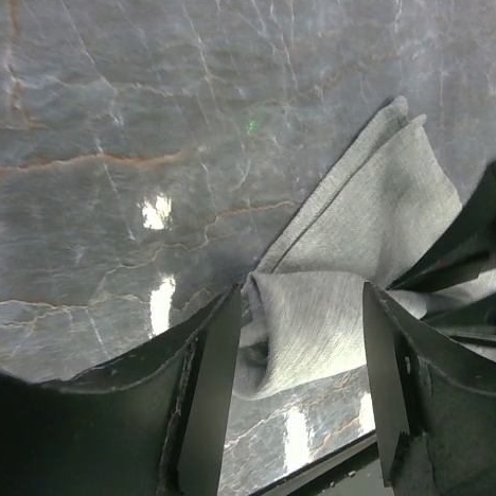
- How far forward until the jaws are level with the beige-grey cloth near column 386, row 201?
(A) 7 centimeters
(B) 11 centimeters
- B
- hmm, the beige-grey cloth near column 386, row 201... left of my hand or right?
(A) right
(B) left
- A
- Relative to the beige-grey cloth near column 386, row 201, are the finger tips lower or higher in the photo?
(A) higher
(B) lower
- B
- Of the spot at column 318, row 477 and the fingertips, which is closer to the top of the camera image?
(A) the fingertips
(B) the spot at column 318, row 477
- A
